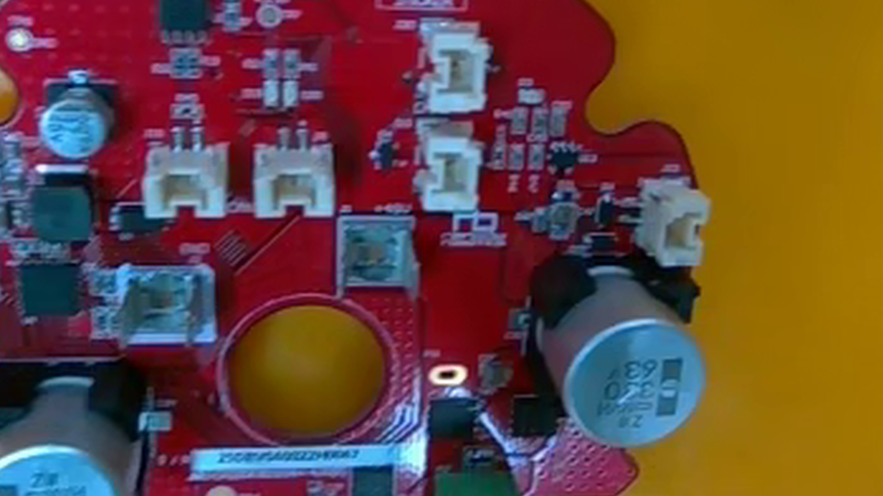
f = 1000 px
Now find how far the circuit board at (175, 140) is from the white connector at (669, 223). Answer: 5.4 centimeters
What's the depth of the circuit board at (175, 140) in this frame? Answer: 10.5 centimeters
Please report the distance between the lens and the white connector at (669, 223). Answer: 11.0 centimeters
Can you estimate how long the white connector at (669, 223) is? Answer: 1.0 centimeters
